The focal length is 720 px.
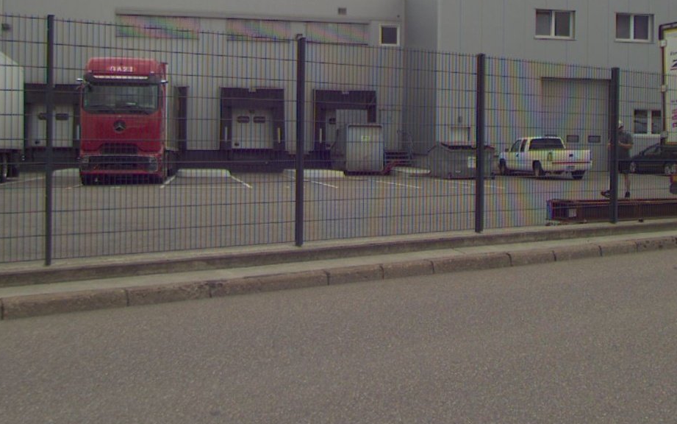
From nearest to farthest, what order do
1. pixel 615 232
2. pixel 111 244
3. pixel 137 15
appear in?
pixel 111 244, pixel 615 232, pixel 137 15

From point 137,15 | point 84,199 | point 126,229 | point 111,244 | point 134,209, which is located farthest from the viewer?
point 137,15

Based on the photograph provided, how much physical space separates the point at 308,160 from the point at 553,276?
3235 centimetres

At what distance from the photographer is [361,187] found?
58.7 feet

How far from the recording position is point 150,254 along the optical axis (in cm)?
659

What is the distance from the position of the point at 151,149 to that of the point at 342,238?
1523cm

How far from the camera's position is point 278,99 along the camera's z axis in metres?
38.4

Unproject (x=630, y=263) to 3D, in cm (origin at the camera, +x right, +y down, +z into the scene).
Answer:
(330, 54, 840)

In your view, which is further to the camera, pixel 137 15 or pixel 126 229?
pixel 137 15

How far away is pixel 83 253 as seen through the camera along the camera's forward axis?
6373mm

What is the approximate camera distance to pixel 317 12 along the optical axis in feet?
128

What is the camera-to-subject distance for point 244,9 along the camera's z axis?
1504 inches

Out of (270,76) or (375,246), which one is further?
(270,76)

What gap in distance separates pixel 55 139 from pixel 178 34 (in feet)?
27.3

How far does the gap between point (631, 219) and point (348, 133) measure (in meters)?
25.4

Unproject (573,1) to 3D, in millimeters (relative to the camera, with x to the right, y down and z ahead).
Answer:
(11678, -10016, 35459)

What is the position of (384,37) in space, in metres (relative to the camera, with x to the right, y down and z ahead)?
(2.57, -9.35, 39.94)

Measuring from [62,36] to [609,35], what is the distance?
27847 mm

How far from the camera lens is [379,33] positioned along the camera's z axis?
3975 cm

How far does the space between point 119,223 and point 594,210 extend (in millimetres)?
6667

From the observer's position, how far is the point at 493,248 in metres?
8.43

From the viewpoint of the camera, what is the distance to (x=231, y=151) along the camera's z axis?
38884mm

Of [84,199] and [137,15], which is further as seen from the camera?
[137,15]
